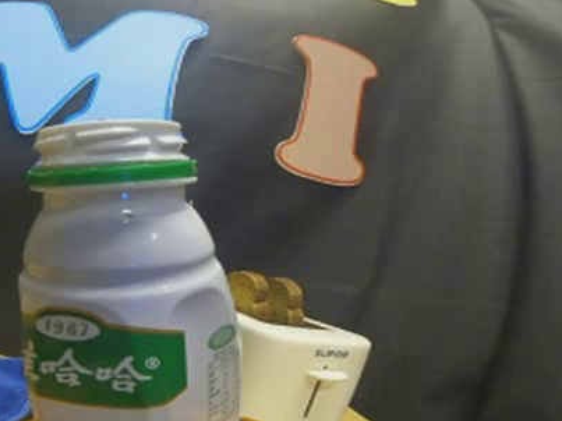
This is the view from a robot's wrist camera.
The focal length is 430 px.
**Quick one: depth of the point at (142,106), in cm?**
53.1 cm, roughly.

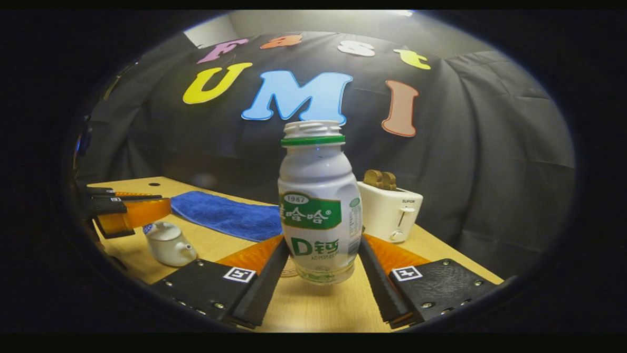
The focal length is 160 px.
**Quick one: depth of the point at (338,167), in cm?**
9.7 cm, roughly.

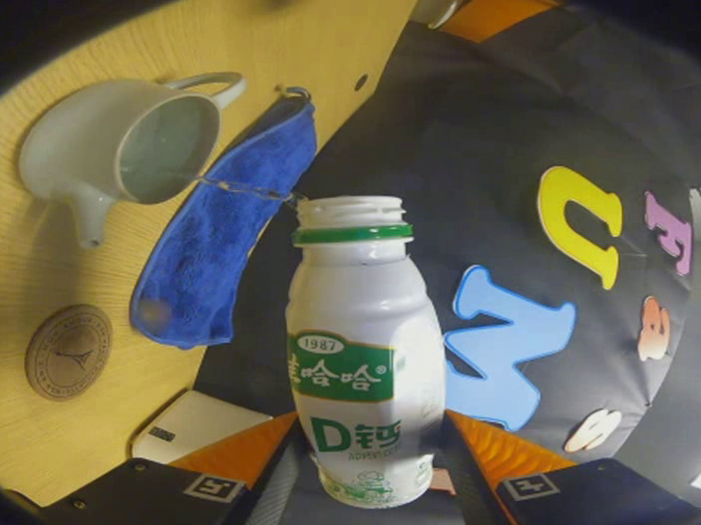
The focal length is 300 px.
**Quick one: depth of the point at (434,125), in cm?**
59.6 cm, roughly.

